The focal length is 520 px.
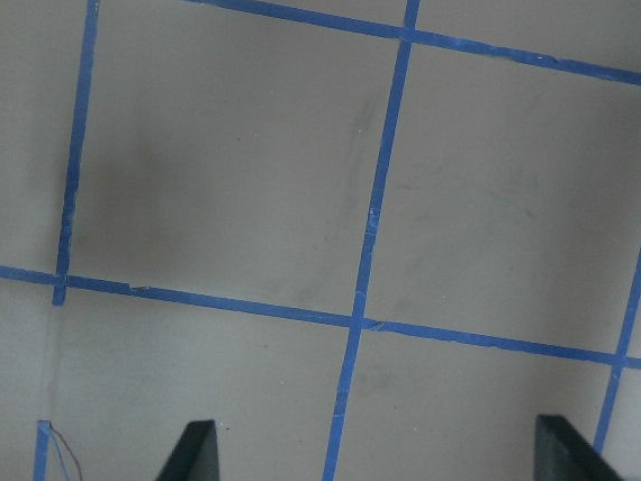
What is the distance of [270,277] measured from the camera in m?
0.437

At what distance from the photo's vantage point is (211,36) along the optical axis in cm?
41.0

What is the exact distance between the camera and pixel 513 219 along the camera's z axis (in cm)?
43.6

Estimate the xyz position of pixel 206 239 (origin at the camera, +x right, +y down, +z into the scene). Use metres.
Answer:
(-0.093, 0.000, 0.431)

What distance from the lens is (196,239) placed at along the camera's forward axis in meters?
0.431

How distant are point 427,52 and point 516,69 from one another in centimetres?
7.4

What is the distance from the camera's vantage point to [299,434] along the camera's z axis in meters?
0.456

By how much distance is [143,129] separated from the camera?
1.372 feet

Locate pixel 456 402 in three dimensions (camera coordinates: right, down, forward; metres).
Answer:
(0.119, 0.143, 0.456)

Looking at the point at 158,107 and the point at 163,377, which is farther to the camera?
the point at 163,377

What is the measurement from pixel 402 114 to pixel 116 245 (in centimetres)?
25.5

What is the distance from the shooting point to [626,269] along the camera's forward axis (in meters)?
0.445

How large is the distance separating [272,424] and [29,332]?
21.6 centimetres

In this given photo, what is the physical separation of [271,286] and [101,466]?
21.7cm

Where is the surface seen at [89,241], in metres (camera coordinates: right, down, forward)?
(-0.187, 0.000, 0.429)

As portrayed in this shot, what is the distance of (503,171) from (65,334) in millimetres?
387

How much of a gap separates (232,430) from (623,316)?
0.355m

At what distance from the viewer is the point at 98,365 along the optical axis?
44.3cm

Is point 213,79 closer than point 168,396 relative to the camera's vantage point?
Yes

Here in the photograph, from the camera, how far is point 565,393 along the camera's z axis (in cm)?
45.8

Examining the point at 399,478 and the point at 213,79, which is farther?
the point at 399,478
